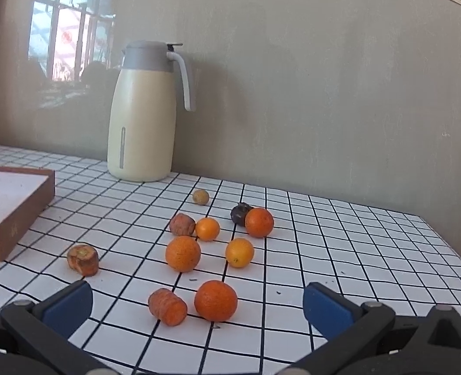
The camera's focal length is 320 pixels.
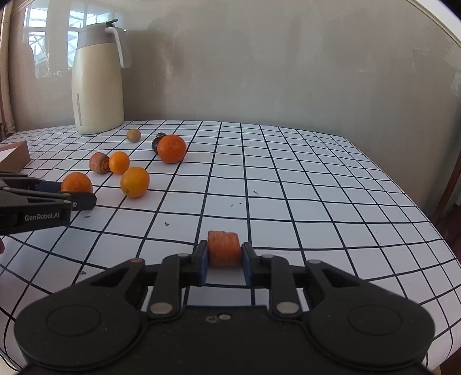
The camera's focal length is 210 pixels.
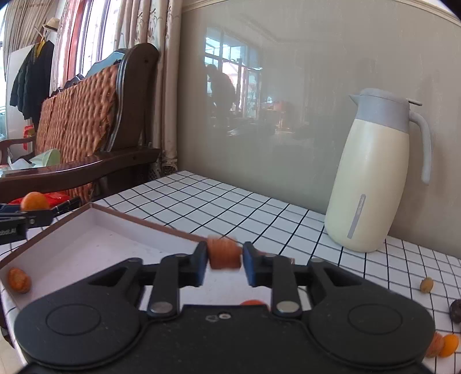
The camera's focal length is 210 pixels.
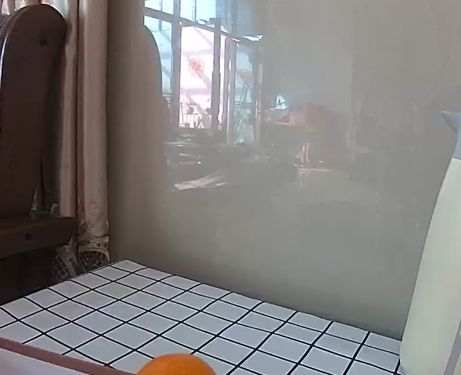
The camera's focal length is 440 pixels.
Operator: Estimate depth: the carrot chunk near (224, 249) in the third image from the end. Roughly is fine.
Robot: 136 millimetres.
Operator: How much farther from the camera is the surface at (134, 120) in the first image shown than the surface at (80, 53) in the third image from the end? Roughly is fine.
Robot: 261 millimetres.
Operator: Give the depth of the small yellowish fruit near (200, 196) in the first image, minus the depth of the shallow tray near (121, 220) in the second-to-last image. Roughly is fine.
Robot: 247 millimetres.
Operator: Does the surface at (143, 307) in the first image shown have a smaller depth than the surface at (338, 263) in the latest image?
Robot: Yes.
